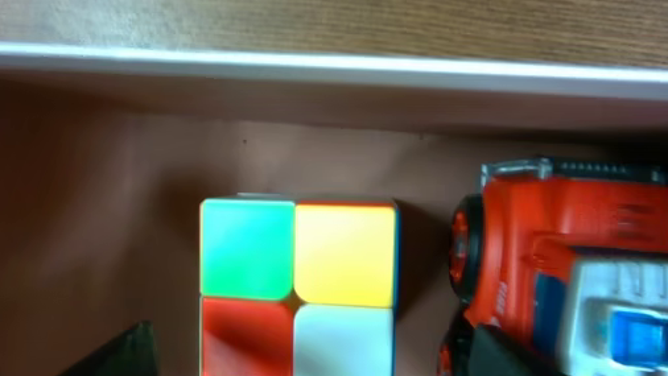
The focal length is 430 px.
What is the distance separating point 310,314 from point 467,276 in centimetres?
4.7

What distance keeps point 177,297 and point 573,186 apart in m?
0.138

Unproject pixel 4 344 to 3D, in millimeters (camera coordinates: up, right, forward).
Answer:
(-43, -90, 113)

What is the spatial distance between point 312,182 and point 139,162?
68mm

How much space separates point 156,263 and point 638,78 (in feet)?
0.517

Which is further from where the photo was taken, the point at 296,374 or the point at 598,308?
the point at 296,374

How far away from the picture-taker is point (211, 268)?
0.108 m

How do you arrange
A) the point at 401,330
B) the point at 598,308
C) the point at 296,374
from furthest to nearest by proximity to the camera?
the point at 401,330 > the point at 296,374 > the point at 598,308

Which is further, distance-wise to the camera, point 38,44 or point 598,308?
point 38,44

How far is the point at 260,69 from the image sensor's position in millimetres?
72

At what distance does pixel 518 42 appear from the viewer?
0.481 ft

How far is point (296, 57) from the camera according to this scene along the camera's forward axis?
0.070 m

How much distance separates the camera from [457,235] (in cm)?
13.4

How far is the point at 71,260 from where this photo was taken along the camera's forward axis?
0.452 feet

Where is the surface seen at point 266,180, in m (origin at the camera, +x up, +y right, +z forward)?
(0.003, -0.025, 0.157)

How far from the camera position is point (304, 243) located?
0.104m

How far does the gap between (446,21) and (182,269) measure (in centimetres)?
13.2

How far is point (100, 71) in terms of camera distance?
80 mm

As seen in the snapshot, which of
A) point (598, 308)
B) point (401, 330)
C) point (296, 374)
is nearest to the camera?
point (598, 308)

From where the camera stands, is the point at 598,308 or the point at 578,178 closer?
the point at 598,308

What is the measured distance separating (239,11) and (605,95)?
0.428 feet

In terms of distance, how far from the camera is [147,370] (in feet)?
0.282

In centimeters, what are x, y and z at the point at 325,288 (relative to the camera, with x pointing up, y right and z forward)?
(-2.4, -0.2, 10.4)
